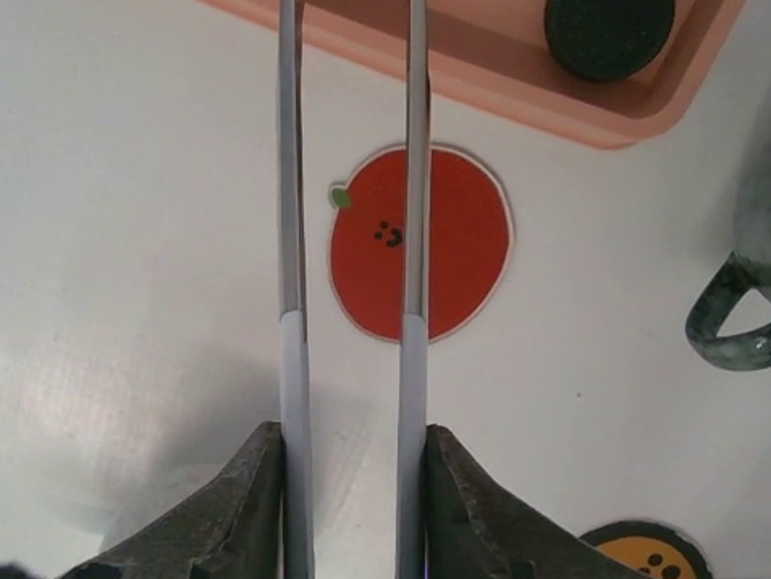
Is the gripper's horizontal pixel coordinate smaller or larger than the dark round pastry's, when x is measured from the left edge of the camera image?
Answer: smaller
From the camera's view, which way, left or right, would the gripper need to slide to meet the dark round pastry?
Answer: right
